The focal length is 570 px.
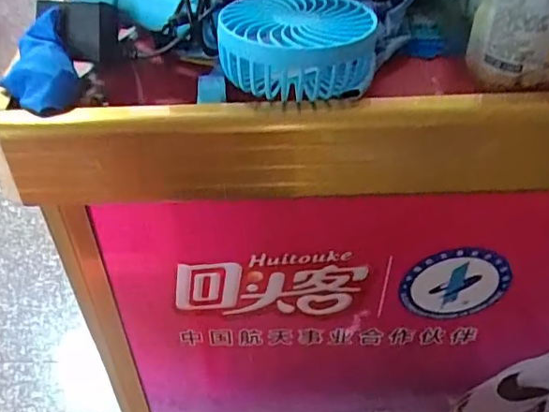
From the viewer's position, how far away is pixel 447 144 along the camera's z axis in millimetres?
373

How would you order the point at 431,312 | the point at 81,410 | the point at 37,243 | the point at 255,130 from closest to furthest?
the point at 255,130 < the point at 431,312 < the point at 81,410 < the point at 37,243

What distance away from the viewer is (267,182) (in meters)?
0.382

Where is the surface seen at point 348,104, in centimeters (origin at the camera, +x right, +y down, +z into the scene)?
(4.5, -6.3, 36.4)

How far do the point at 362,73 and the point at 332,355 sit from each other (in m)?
0.291

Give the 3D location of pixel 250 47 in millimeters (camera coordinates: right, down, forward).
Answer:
(-15, -97, 352)

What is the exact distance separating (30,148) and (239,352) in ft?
0.963

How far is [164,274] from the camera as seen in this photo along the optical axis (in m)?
0.465

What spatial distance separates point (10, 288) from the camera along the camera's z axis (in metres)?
1.093

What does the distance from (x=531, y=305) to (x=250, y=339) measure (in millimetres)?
249

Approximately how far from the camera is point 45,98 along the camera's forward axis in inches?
13.88

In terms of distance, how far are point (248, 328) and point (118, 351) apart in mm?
137

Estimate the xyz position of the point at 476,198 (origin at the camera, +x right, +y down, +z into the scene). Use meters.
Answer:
(0.141, -0.005, 0.413)

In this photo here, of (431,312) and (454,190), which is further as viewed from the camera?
(431,312)

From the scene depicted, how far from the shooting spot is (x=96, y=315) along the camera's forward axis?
50.9cm

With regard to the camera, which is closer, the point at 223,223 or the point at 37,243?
the point at 223,223

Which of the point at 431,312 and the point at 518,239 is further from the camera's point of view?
the point at 431,312

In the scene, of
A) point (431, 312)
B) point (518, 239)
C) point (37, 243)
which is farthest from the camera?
point (37, 243)

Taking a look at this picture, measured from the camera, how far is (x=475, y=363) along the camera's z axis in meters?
0.568

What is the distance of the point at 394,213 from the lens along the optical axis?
416 mm

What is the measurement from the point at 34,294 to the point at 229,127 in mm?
882

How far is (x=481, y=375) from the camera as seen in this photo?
0.581 metres

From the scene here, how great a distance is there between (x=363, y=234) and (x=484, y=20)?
168 millimetres
